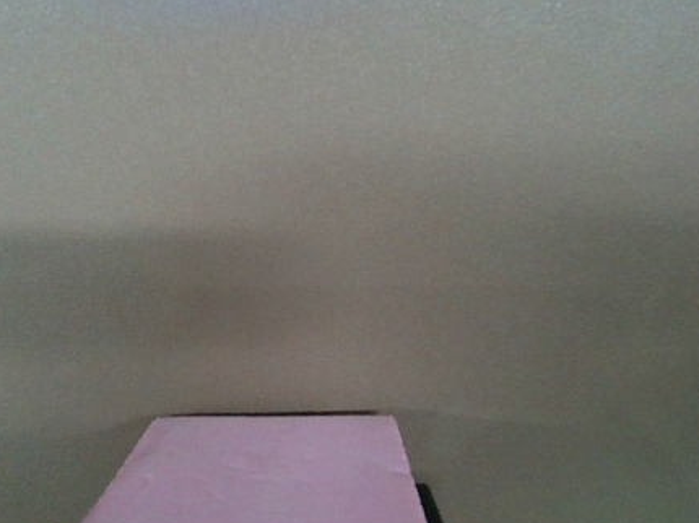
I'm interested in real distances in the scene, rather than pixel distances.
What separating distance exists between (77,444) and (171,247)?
62 mm

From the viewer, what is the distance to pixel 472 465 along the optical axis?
6.93 inches

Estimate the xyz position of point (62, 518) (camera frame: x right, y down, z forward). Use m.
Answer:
(-0.081, 0.073, 0.170)

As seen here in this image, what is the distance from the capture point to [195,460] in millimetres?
137

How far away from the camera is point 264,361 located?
0.162 metres

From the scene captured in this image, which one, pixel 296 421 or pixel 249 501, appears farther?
pixel 296 421

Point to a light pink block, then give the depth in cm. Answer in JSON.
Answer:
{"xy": [252, 497], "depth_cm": 12.1}

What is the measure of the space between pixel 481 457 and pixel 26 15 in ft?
0.521

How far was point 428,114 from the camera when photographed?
15.1 cm

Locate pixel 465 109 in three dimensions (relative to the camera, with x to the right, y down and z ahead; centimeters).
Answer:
(2.7, -3.6, 15.2)

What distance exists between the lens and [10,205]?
0.484 feet

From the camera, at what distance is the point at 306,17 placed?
0.469 ft

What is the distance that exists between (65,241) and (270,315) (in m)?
0.053

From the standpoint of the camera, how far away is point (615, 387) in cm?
17.5

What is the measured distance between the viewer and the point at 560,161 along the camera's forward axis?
0.516 ft

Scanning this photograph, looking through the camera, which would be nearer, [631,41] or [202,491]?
[202,491]

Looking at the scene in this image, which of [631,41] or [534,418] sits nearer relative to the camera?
[631,41]
